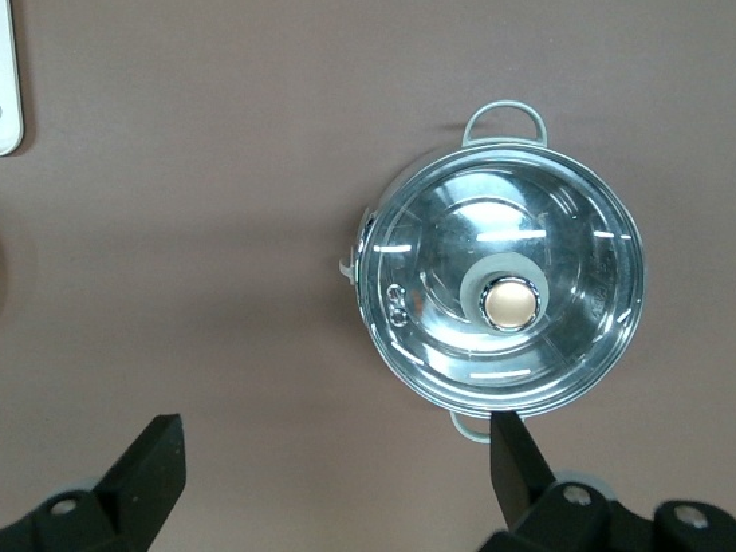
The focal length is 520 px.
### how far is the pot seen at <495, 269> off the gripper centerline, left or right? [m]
0.105 to the right

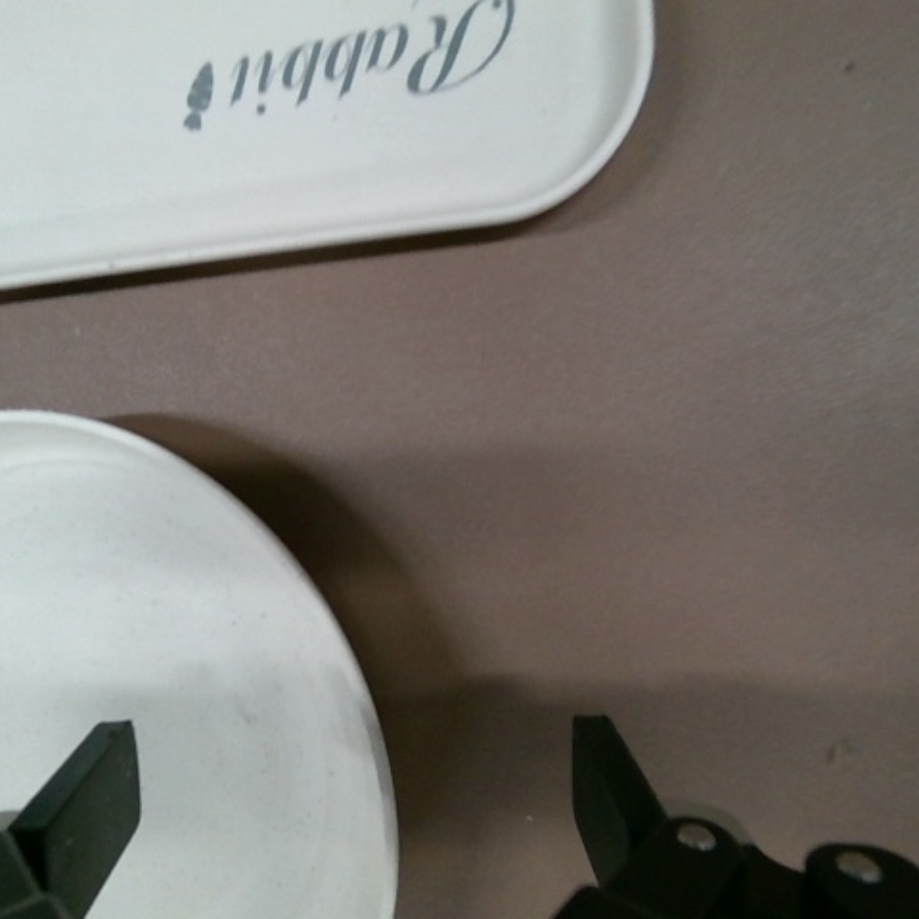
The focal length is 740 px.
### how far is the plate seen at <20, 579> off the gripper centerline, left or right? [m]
0.098 to the left

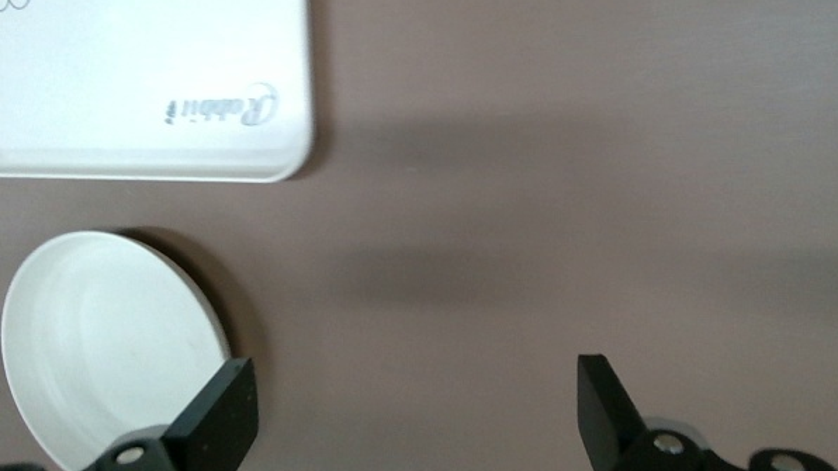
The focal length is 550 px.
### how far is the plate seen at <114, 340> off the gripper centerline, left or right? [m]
0.235 to the left

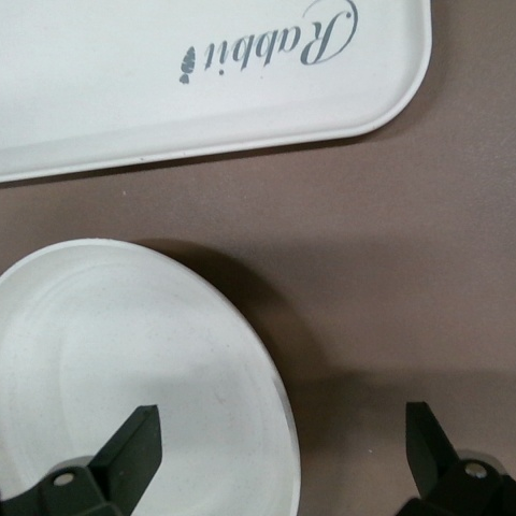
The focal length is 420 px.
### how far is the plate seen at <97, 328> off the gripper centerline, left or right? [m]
0.102 to the left

